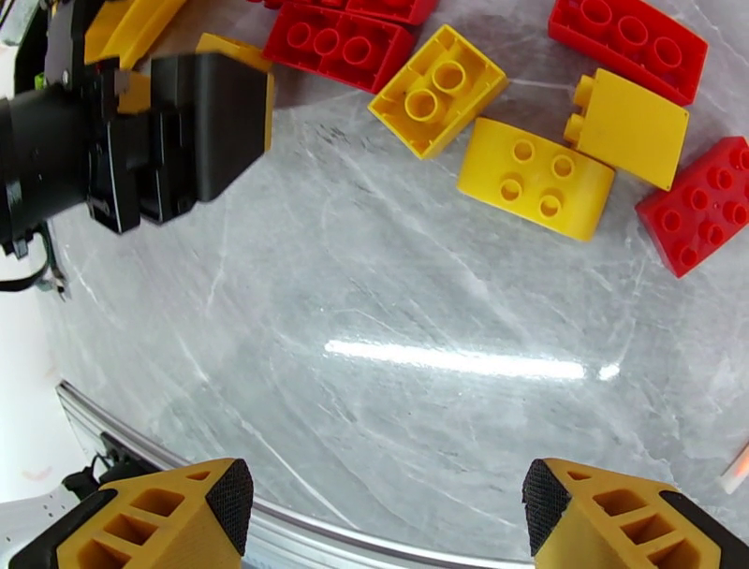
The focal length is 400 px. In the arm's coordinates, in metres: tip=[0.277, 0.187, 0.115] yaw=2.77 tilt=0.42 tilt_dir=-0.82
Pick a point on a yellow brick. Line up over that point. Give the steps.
Yellow brick: pixel (448, 81)
Going straight down, the gripper lands at: (474, 329)
Offset right in the image ≈ -0.009 m
Offset up in the image ≈ 0.108 m
Image right, in the arm's axes = (cos(yaw), sin(yaw)) = (cos(2.77), sin(2.77)) = (-0.932, 0.363)
Image up, in the arm's axes = (-sin(yaw), cos(yaw)) = (-0.363, -0.932)
Move = offset right × image right + offset up × image up = -0.009 × (-0.932, 0.363) + 0.108 × (-0.363, -0.932) = (-0.031, -0.104) m
New position = tip + move = (0.277, 0.187) + (-0.031, -0.104) = (0.246, 0.083) m
Distance to move = √((-0.031)² + (-0.104)²) = 0.109 m
Already lined up (within 0.02 m)? 0.109 ≥ 0.02, so no
